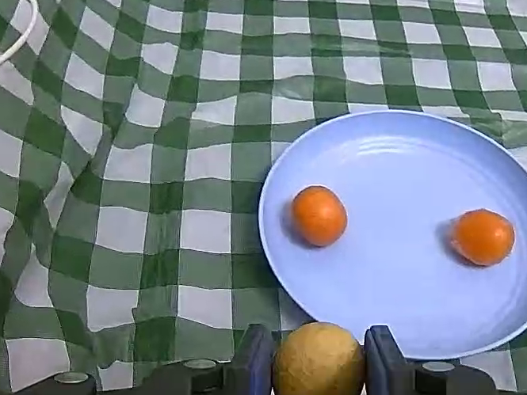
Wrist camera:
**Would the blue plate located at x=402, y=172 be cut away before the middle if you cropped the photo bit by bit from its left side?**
no

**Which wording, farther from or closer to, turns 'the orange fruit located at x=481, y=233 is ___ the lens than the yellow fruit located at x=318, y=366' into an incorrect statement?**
closer to

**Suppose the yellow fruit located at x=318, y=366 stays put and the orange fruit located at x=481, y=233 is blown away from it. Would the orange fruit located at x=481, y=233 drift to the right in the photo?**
yes

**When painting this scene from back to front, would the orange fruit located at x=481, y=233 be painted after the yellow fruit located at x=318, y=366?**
no

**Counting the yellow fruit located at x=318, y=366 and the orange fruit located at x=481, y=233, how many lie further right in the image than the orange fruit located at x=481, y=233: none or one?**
none

